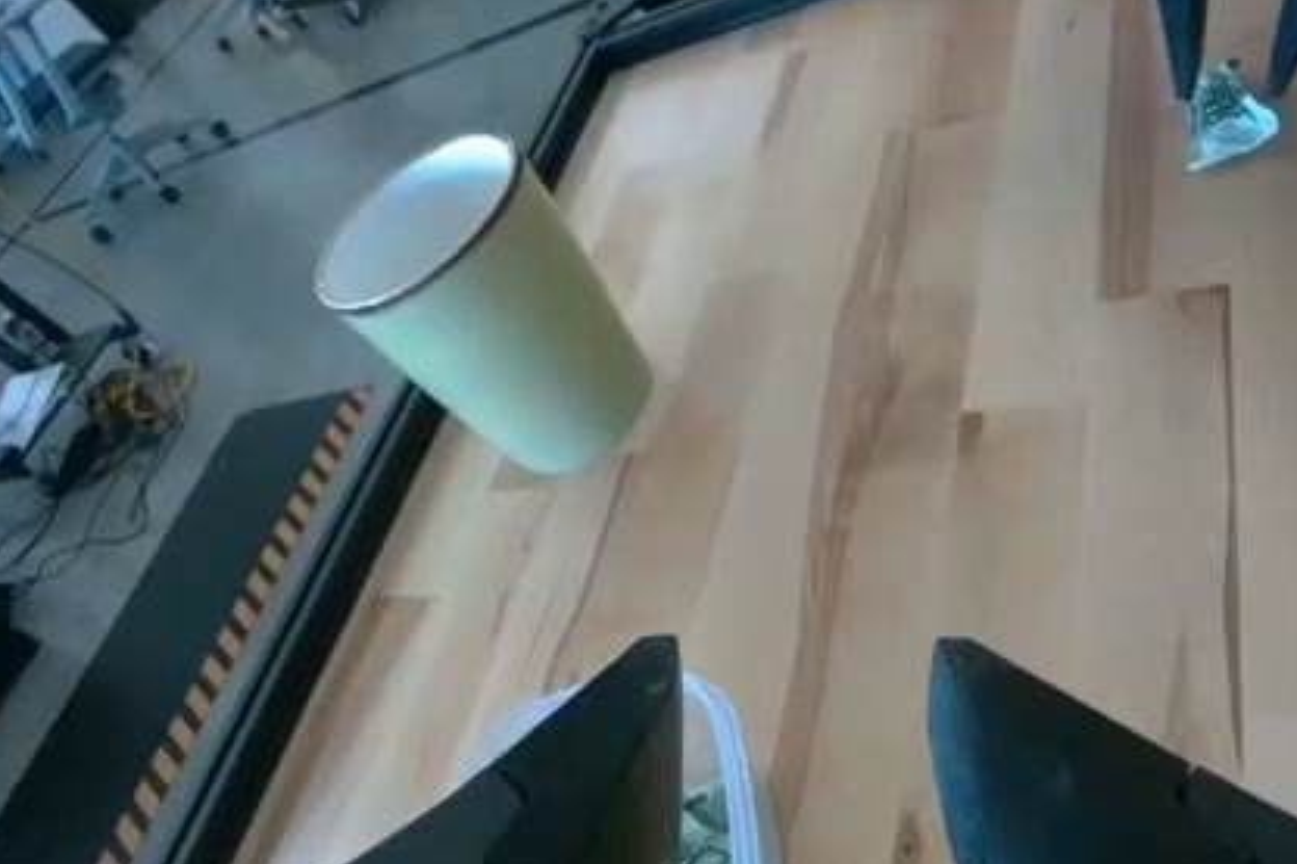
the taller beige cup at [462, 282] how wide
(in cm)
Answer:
8.3 cm.
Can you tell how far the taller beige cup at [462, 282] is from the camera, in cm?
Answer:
36.1 cm.
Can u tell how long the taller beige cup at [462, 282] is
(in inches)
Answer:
5.4 in.
